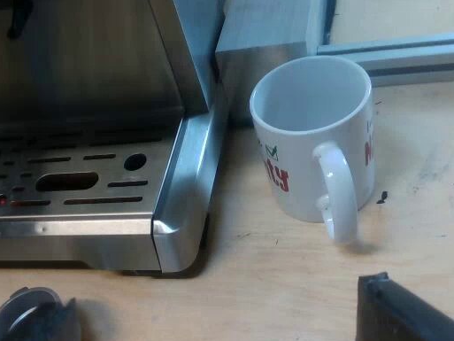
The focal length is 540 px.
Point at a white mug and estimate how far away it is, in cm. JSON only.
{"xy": [309, 134], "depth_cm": 34.3}
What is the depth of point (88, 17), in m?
0.400
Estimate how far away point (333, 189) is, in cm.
33.9
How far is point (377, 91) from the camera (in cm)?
49.2
